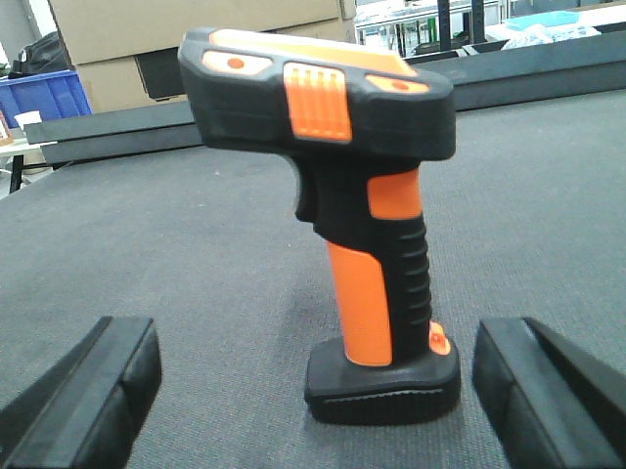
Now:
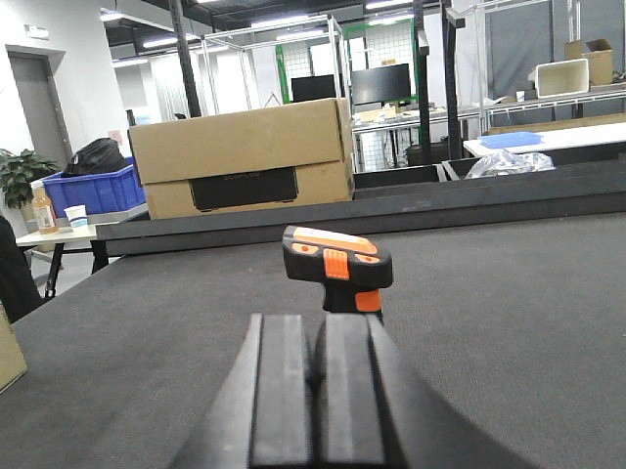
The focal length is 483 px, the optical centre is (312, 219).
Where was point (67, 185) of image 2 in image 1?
[16, 87]
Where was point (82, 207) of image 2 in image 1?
[36, 113]
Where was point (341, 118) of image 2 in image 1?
out of view
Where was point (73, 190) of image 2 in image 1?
[25, 93]
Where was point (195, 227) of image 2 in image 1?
[148, 121]
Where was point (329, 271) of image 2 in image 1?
[300, 120]
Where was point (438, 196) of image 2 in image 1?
[478, 63]
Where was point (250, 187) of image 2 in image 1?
hidden
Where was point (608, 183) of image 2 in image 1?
out of view
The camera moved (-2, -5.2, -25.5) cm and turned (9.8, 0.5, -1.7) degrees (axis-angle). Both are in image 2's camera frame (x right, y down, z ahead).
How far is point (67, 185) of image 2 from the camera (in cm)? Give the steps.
Same point in image 1: (16, 87)
Lens distortion: small
Without the rotation = (16, 87) rotated by (-9.8, -0.5, 1.7) degrees = (23, 164)
Disparity in x = 23 − 67 = -44 px
Pixels from centre = 23 − 312 = -289 px
Depth = (focal length × move right − pixels from centre × move ahead) / disparity = (483 × (-2) − (-289) × (-25.5)) / (-44) = (-966 − 7369.5) / (-44) = -8335.5 / (-44) = 189.4 cm
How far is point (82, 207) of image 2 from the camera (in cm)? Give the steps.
Same point in image 1: (36, 113)
Lens distortion: small
Without the rotation = (36, 113) rotated by (-9.8, -0.5, 1.7) degrees = (39, 189)
Disparity in x = 39 − 82 = -43 px
Pixels from centre = 39 − 312 = -273 px
Depth = (focal length × move right − pixels from centre × move ahead) / disparity = (483 × (-2) − (-273) × (-25.5)) / (-43) = (-966 − 6961.5) / (-43) = -7927.5 / (-43) = 184.4 cm
